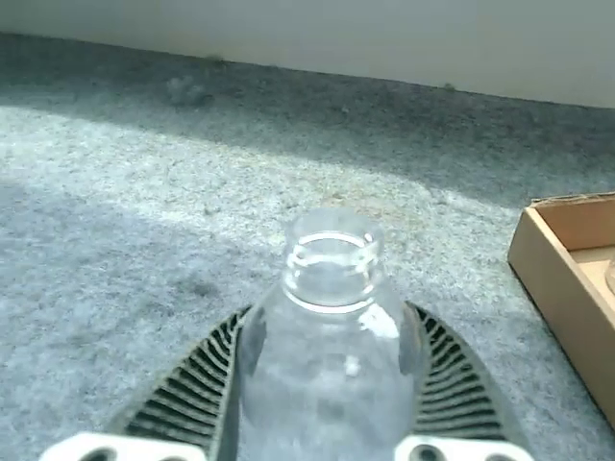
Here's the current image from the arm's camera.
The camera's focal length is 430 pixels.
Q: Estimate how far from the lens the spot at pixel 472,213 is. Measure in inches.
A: 11.7 inches
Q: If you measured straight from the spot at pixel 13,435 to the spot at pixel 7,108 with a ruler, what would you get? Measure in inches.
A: 13.1 inches
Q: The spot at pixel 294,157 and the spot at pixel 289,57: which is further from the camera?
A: The spot at pixel 289,57
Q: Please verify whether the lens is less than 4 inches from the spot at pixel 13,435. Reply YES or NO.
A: NO
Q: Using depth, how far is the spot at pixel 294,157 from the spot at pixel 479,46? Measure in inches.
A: 8.0 inches
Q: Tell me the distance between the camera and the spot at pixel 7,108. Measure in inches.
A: 15.8 inches
